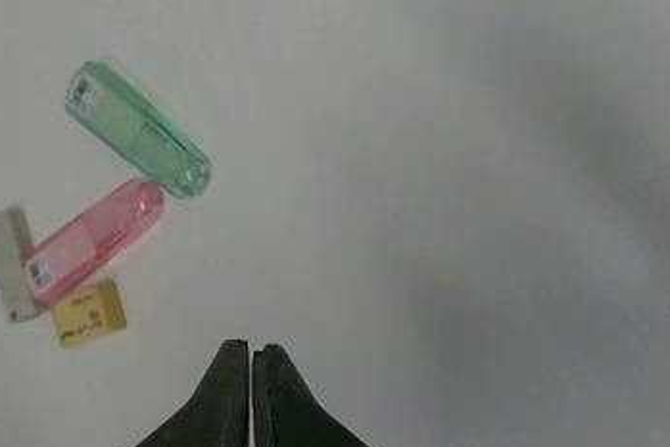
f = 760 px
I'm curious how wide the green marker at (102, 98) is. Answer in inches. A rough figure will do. My estimate is 1 in.
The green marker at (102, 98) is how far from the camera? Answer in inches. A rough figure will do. About 13 in.
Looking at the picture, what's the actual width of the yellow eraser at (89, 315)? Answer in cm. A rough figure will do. Something like 2 cm.
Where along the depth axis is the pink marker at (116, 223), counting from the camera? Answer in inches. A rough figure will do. It's about 13 in away.
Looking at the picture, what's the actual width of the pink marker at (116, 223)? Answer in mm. The pink marker at (116, 223): about 25 mm.
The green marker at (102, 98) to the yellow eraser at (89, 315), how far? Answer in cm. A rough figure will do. ~10 cm
